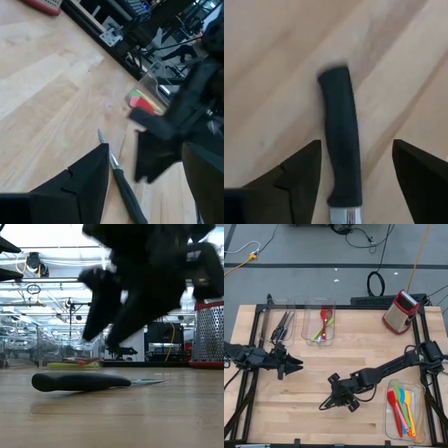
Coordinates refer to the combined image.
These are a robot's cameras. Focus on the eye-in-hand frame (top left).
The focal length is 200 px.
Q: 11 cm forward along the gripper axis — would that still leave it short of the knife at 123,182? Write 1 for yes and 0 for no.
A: 1
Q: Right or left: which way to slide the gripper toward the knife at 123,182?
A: Hmm, left.
